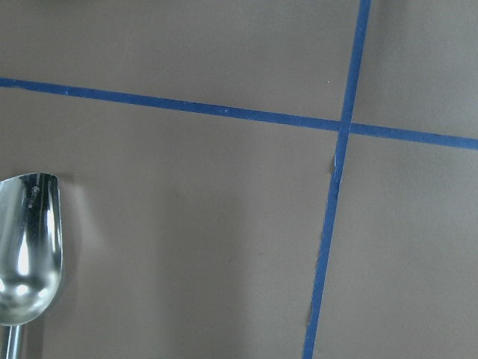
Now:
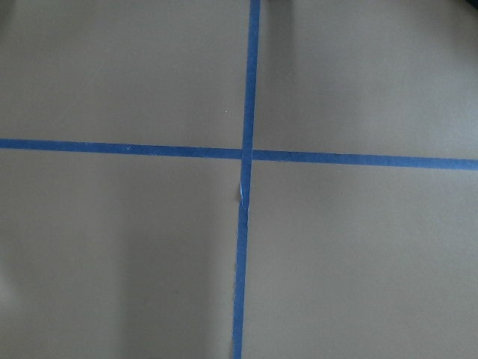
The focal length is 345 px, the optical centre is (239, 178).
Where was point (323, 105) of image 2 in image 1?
[429, 83]
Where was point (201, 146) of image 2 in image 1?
[299, 115]
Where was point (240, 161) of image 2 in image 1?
[336, 133]
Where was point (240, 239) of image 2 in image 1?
[329, 210]
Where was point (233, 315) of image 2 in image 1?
[314, 282]
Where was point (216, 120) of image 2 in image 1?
[317, 90]
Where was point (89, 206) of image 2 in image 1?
[184, 163]
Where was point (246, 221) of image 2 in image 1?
[336, 192]
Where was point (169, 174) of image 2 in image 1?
[264, 140]
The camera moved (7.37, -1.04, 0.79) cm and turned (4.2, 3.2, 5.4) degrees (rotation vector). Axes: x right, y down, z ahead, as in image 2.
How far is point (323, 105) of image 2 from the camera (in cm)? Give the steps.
Match in image 1: (429, 83)
Lens distortion: small
Without the rotation = (429, 83) rotated by (-4.2, -3.2, -5.4) degrees = (393, 96)
Disparity in x = 393 - 323 = 70 px
Pixels from centre = 393 - 239 = 154 px
Depth = (focal length * move right - pixels from centre * move ahead) / disparity = (345 * 7.37 - 154 * 0.79) / 70 = (2542.65 - 121.66) / 70 = 2420.99 / 70 = 34.6 cm
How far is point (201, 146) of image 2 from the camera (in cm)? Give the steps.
Match in image 1: (299, 115)
Lens distortion: small
Without the rotation = (299, 115) rotated by (-4.2, -3.2, -5.4) degrees = (274, 137)
Disparity in x = 274 - 201 = 73 px
Pixels from centre = 274 - 239 = 35 px
Depth = (focal length * move right - pixels from centre * move ahead) / disparity = (345 * 7.37 - 35 * 0.79) / 73 = (2542.65 - 27.65) / 73 = 2515 / 73 = 34.5 cm
